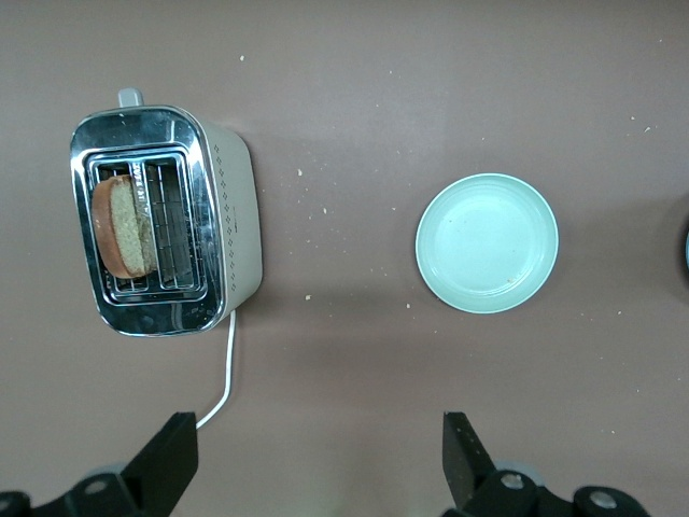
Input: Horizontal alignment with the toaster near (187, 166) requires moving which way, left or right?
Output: left
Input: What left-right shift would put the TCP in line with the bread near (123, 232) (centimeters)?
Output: left by 21.5
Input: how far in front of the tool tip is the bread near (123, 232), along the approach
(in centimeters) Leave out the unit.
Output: 25.8
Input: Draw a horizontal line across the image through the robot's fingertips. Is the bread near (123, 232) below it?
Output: no
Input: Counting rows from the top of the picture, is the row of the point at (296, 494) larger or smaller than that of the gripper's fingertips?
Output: larger
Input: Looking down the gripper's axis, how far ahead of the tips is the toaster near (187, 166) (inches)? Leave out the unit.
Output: 11.0
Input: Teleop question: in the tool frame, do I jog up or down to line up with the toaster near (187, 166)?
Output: up
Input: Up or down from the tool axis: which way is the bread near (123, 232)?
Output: up
